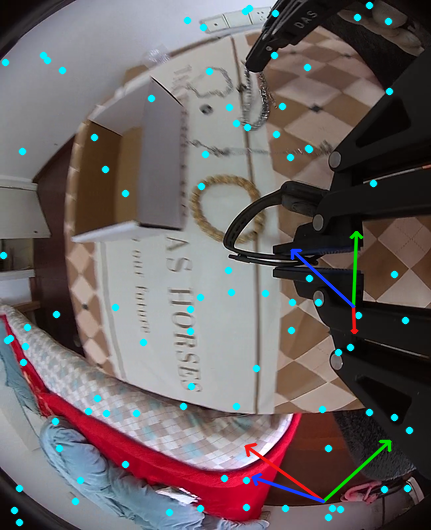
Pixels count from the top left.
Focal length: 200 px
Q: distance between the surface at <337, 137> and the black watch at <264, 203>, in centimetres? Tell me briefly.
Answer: About 14 cm apart.
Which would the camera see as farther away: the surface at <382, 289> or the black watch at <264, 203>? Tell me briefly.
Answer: That would be the surface at <382, 289>.
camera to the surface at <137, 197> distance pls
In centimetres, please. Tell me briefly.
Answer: About 15 cm.
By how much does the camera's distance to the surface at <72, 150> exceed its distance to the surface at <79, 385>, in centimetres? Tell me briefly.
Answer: 67 cm, approximately.
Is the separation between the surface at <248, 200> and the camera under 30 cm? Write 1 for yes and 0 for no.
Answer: 1
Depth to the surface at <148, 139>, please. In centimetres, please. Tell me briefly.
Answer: Around 16 cm.
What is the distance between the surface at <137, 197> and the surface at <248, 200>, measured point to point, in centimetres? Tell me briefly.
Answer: I'd say 11 cm.
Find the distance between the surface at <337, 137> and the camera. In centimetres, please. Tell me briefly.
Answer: That's 16 cm.
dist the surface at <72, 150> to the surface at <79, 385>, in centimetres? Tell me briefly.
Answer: 154 cm
